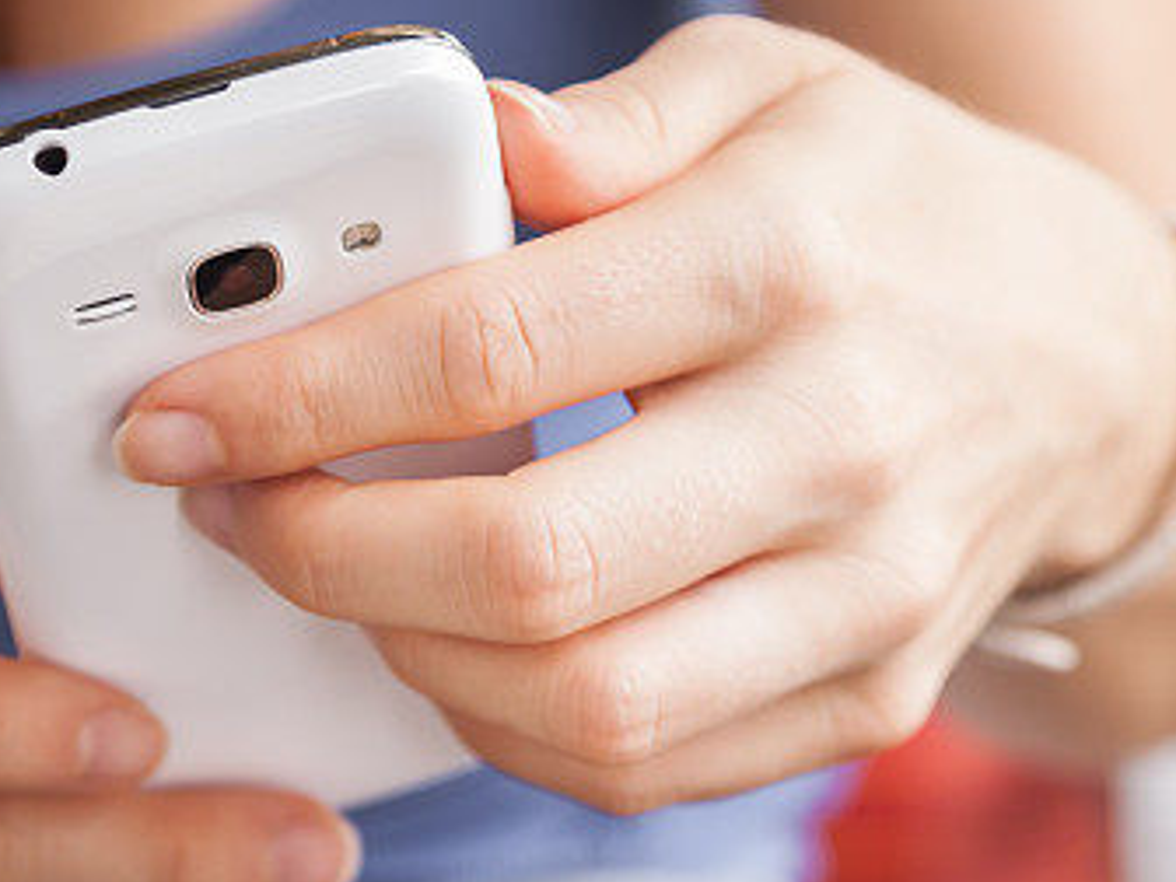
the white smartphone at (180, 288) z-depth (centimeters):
55.7
